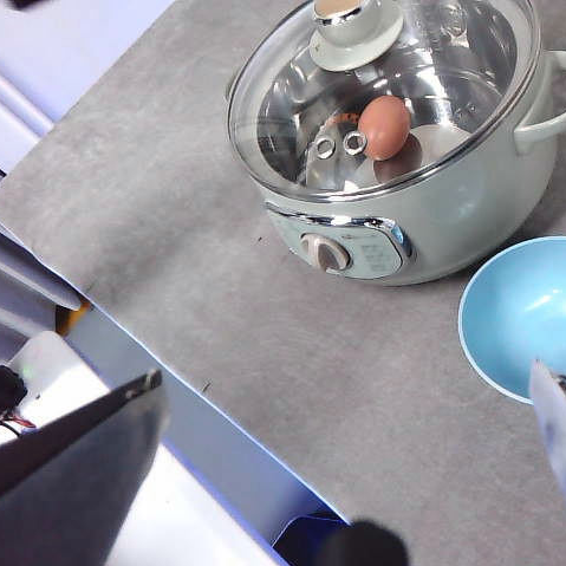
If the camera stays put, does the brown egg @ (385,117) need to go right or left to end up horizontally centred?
Left

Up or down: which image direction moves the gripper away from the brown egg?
Down

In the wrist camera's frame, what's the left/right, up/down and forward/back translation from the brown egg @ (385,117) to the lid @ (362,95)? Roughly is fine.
2cm to the left / 3cm up / 4cm forward

